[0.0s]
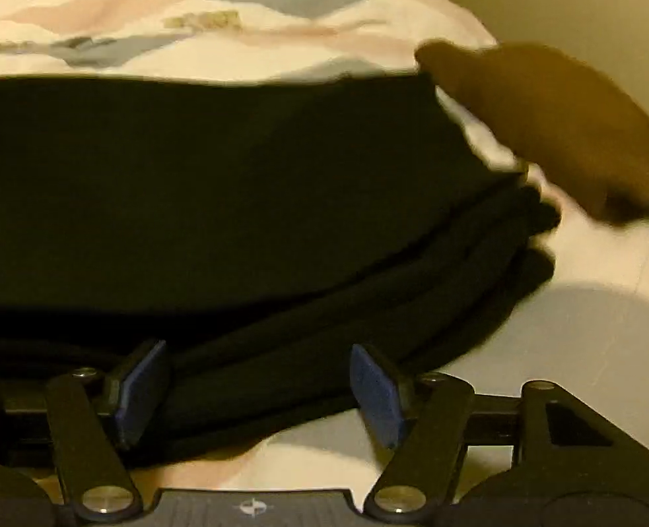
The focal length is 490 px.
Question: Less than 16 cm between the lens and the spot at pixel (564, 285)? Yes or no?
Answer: no

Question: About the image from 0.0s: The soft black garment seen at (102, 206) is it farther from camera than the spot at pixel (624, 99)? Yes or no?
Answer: no

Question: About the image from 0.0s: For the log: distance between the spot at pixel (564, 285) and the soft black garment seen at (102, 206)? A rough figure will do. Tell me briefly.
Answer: It comes to 21 cm.

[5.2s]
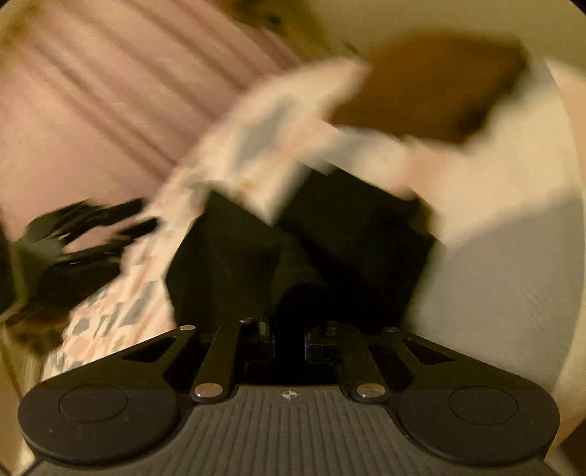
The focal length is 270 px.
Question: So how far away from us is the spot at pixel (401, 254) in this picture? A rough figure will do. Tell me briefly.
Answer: Close to 17 cm.

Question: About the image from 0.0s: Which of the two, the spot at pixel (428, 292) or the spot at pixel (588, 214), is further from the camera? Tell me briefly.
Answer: the spot at pixel (588, 214)

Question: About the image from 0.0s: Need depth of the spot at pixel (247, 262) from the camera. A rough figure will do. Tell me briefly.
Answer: Looks like 17 cm.

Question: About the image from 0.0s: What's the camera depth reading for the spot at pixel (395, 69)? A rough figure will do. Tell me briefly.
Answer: 42 cm, roughly.

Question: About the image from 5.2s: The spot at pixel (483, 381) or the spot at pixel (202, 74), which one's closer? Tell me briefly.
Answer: The spot at pixel (483, 381) is closer to the camera.

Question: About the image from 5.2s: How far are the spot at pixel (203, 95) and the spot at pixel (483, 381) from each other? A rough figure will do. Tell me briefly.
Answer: Best guess: 196 cm.

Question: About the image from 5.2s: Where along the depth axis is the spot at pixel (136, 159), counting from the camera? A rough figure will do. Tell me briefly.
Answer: Roughly 160 cm from the viewpoint.

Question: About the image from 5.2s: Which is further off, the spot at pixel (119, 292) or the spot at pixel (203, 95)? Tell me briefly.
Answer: The spot at pixel (203, 95) is farther.

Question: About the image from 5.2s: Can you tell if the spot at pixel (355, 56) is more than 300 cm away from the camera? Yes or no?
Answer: no

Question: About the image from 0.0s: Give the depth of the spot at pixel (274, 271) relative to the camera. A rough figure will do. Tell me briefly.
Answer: The spot at pixel (274, 271) sits about 16 cm away.

